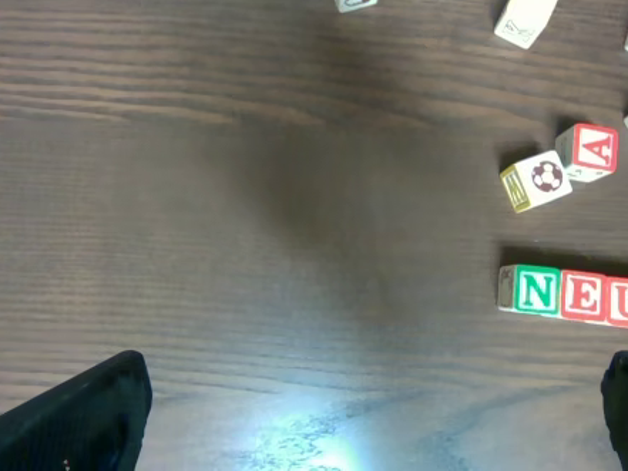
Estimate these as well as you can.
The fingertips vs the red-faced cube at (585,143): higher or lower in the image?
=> The fingertips are lower in the image.
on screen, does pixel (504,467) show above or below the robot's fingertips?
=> In the frame, pixel (504,467) is below the robot's fingertips.
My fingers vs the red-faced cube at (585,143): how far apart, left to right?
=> Roughly 14.2 centimetres right.
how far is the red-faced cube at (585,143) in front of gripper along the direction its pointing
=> The red-faced cube at (585,143) is 22.5 centimetres ahead.
